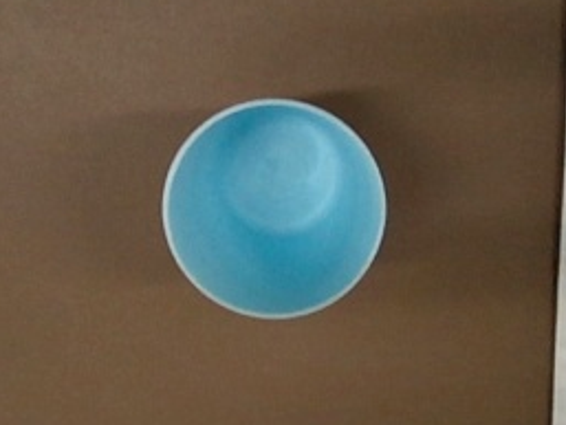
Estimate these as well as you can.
Estimate the distance between the camera and the surface at (375, 86). Tell me briefly.
The camera is 0.365 m from the surface at (375, 86).
Range to the surface at (329, 1)? Tell me briefly.
Roughly 0.358 m.
dist the surface at (164, 243) to the surface at (329, 1)? Tell me briefly.
I get 0.126 m.
How distant is the surface at (135, 106) from the surface at (375, 86)? Tell me briefly.
It's about 0.103 m.
